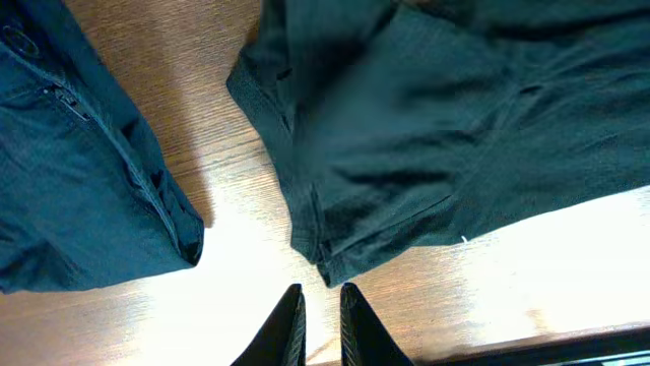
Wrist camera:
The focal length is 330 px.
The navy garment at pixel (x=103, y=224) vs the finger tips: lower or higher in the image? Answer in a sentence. In the image, the navy garment at pixel (x=103, y=224) appears higher than the finger tips.
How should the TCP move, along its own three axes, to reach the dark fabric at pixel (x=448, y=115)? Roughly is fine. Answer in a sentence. Using the gripper's own axes, the move from the fingertips to the dark fabric at pixel (x=448, y=115) is 82 mm right, 17 mm up and 147 mm forward.
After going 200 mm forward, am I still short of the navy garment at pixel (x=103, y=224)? no
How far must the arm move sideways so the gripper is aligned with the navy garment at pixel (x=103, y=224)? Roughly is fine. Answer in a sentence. Lining my fingers up with the navy garment at pixel (x=103, y=224) takes a sideways move of 142 mm left.
